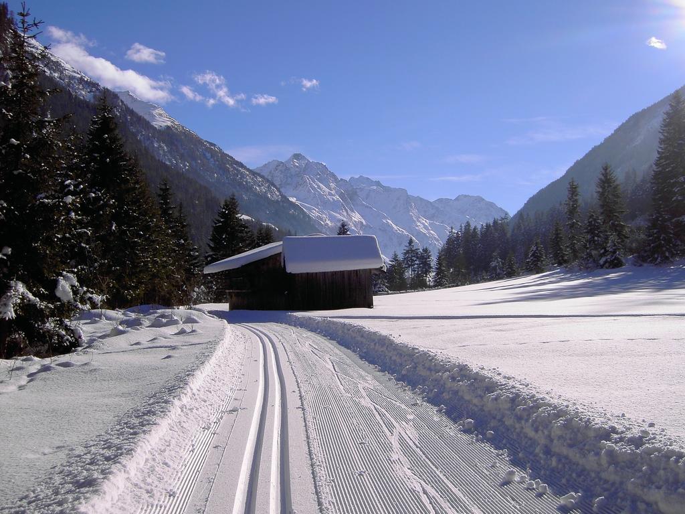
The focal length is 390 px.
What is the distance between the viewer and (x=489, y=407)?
15.8 ft

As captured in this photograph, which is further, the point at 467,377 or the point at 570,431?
the point at 467,377

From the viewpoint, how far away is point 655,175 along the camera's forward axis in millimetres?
32844

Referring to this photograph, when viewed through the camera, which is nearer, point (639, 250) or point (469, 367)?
point (469, 367)

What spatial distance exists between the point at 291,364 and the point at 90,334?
6.52m

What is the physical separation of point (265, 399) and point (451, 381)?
8.90 feet

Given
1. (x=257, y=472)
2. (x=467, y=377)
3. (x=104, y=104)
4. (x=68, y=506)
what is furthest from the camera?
(x=104, y=104)

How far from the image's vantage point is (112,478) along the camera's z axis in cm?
283

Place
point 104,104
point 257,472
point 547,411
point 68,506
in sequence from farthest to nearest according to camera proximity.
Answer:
point 104,104 > point 547,411 > point 257,472 > point 68,506

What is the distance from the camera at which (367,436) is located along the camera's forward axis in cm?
426

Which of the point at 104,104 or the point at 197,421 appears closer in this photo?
the point at 197,421

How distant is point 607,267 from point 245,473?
43752 millimetres

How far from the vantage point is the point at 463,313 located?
17.4m

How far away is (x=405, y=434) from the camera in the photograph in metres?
4.34

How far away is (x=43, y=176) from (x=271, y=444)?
9.30 m

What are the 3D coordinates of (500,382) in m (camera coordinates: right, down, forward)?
(2.06, 1.63, 5.14)

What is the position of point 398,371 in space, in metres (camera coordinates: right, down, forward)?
(1.04, 2.12, 7.32)

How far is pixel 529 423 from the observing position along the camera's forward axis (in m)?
4.11

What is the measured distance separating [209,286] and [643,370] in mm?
41514

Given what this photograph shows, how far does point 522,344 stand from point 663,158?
34.4 metres

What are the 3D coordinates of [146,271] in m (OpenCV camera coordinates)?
(-11.16, 0.82, 22.45)

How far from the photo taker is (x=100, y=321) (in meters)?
12.5

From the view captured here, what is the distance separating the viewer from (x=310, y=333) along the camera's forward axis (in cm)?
1364
